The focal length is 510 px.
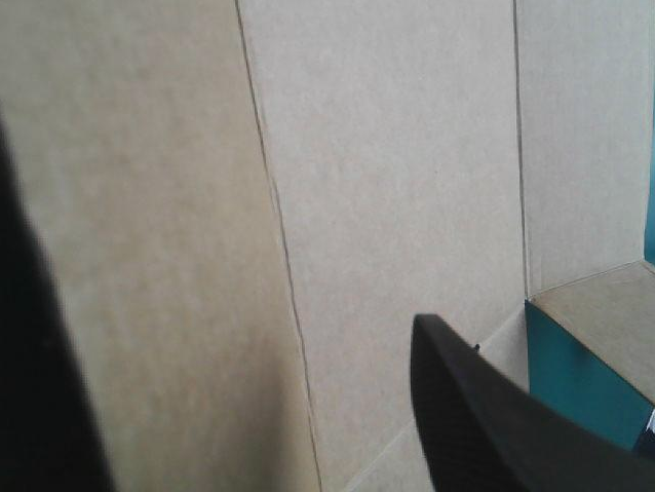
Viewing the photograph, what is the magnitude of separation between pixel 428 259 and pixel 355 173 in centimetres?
6.3

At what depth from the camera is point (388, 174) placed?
19.4 cm

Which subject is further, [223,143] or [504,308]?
[504,308]

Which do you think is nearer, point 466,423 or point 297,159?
point 466,423

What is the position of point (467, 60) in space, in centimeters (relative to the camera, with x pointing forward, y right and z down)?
(23.2, 6.5, -8.6)

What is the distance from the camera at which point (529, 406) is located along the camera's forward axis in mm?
80

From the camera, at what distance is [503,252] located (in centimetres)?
28.0

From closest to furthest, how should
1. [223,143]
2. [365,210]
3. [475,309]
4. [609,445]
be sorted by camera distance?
[609,445] < [223,143] < [365,210] < [475,309]

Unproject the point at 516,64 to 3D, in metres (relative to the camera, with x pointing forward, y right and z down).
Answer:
(0.272, 0.102, -0.098)

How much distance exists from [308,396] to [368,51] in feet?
0.397

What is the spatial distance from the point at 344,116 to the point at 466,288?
0.393 ft

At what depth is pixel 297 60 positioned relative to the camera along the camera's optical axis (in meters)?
0.154

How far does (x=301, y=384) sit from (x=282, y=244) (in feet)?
0.151

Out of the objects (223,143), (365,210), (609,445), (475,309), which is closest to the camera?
(609,445)

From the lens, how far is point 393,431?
0.699ft

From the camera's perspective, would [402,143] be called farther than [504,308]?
No

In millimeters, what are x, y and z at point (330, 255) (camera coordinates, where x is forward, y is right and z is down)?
(173, 1, 3)

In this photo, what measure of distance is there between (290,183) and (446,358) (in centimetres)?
8.1

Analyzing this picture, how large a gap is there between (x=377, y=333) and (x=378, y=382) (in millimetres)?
20

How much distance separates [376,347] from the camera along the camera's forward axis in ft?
0.650

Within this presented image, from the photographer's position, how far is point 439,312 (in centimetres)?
23.3

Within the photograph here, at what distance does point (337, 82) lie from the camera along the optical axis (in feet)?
0.551

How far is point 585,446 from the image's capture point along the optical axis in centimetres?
6.9
